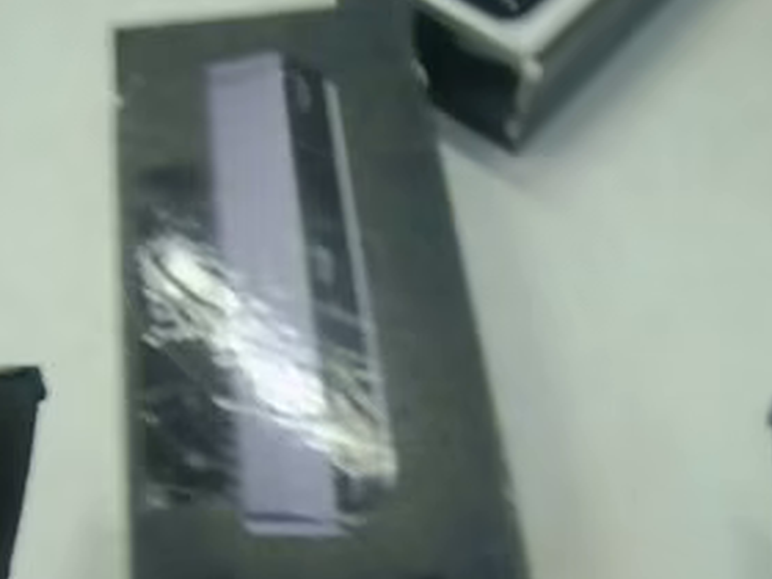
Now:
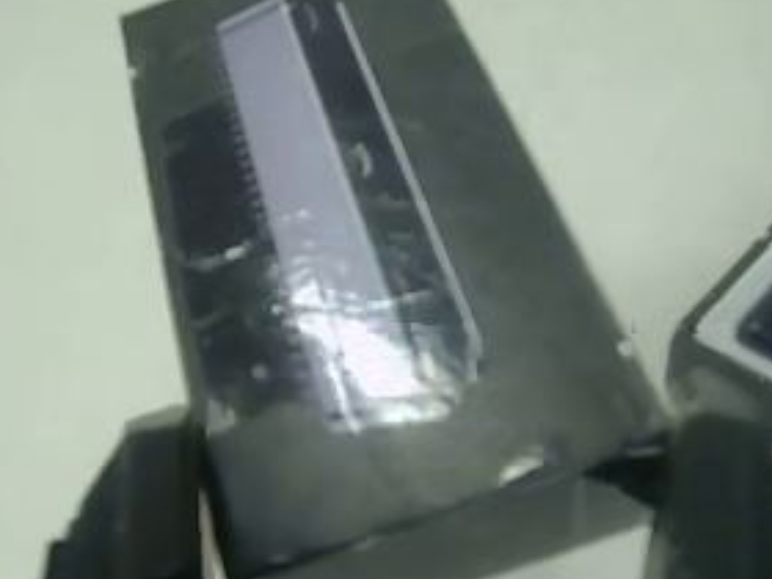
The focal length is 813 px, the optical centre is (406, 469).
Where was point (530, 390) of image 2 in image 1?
moved
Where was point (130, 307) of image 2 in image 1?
out of view
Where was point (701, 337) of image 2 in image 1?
out of view
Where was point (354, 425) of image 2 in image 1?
moved
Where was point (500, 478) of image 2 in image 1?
moved
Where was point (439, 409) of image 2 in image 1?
moved
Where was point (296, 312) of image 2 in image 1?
moved
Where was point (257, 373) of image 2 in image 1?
moved
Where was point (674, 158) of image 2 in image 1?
out of view
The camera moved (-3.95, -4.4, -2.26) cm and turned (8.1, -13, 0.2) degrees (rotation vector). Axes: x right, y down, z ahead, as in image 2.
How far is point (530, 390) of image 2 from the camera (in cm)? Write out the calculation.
In image 1: it moved, so can't triangulate
Depth by eye ≈ 9.8 cm
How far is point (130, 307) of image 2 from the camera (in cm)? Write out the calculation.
In image 1: out of view, so can't triangulate
Depth by eye ≈ 26.2 cm
